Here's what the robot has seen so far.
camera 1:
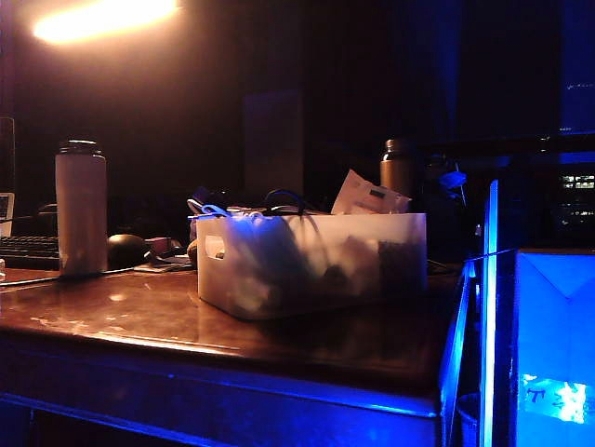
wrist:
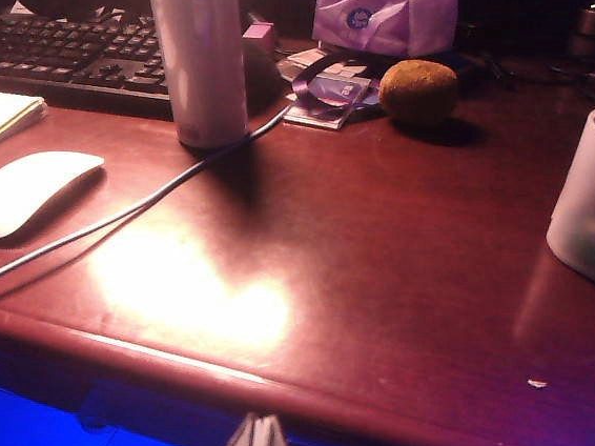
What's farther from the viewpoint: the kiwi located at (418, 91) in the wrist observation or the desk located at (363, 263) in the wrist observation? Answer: The kiwi is more distant.
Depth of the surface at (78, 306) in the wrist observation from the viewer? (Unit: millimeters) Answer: Roughly 268 millimeters from the viewpoint.
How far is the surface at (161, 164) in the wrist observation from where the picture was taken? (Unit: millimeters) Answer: About 397 millimeters from the camera.
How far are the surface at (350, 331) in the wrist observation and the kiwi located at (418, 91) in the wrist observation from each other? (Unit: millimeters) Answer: That's roughly 254 millimeters.
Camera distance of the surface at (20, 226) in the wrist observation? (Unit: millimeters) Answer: Somewhere near 319 millimeters.
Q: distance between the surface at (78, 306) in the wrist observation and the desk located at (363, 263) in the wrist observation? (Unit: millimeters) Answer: Estimated: 165 millimeters.
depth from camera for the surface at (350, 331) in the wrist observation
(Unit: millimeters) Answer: Estimated at 248 millimeters.
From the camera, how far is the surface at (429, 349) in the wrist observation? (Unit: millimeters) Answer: It's roughly 236 millimeters from the lens.
